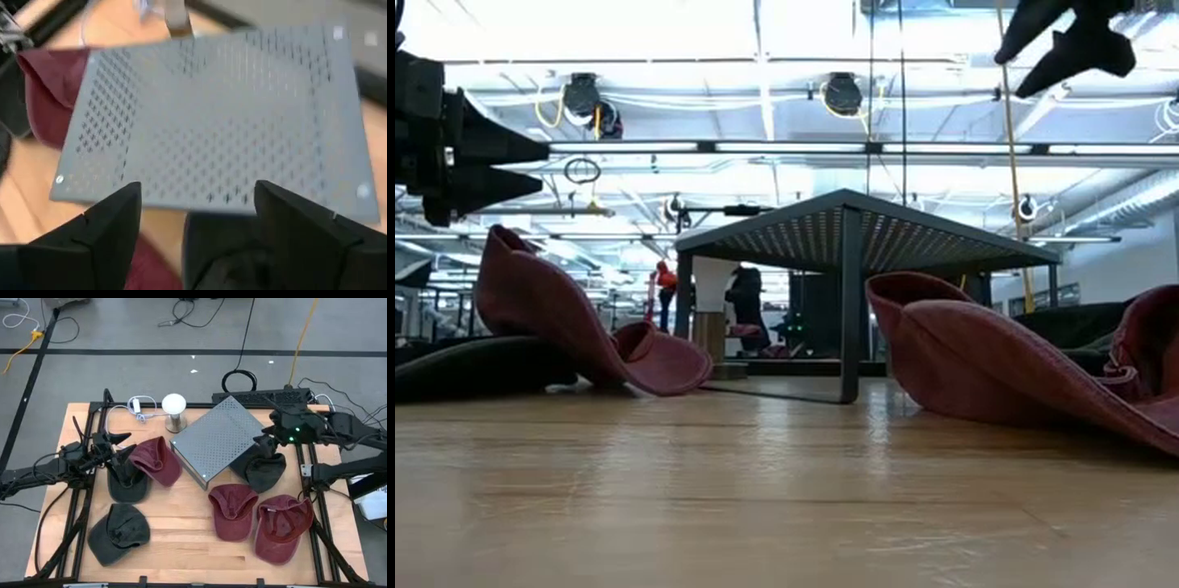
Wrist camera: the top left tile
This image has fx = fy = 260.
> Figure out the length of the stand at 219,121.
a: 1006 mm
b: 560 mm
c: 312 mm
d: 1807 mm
c
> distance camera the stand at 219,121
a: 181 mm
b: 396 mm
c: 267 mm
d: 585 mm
c
